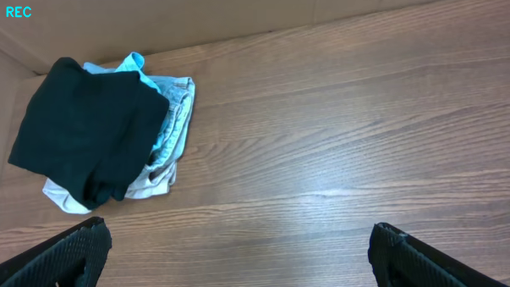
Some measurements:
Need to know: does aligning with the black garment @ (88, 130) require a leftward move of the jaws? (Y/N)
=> Y
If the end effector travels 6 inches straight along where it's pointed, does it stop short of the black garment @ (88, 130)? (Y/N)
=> Y
